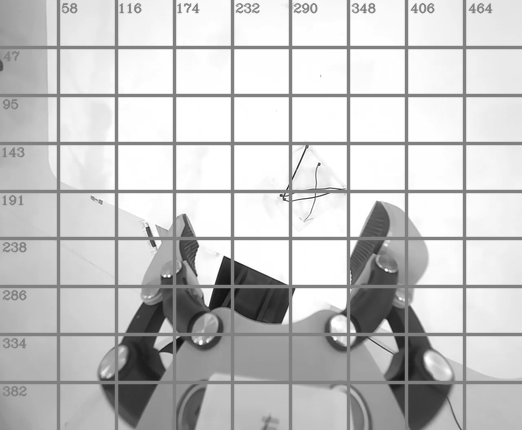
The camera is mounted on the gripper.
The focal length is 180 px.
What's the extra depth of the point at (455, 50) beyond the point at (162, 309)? 13.8 centimetres
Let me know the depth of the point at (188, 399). 4.6 centimetres
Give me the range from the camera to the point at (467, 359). 27.4 centimetres
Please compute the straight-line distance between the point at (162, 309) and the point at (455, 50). 37.6 centimetres
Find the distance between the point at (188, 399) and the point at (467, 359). 43.1 centimetres
